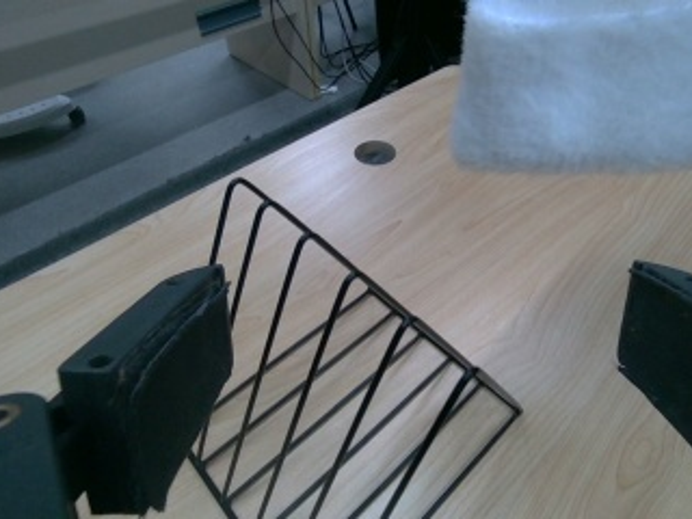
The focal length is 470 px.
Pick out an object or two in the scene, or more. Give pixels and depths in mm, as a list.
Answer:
- rack (349, 368): 365 mm
- cuff (643, 81): 181 mm

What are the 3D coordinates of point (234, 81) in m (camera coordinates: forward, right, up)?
(1.886, -0.436, 0.706)

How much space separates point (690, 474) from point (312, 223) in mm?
366

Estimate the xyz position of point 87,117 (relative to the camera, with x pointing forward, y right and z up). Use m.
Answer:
(1.742, -0.925, 0.509)

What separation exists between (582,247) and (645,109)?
27.7cm

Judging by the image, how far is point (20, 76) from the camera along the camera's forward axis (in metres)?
1.163

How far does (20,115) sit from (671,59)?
6.035 ft

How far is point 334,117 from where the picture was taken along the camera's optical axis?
1734 mm

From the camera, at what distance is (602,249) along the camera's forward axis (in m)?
0.434

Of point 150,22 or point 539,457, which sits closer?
point 539,457

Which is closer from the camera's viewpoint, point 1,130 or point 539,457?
point 539,457

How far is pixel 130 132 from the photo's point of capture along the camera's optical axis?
166.2cm

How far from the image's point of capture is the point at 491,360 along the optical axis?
0.363 meters

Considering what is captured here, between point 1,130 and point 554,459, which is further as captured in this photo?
point 1,130

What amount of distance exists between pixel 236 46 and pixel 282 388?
6.346 ft

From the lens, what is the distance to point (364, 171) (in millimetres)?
529

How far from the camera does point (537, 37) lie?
180 millimetres

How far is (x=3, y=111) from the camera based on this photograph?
1179 millimetres
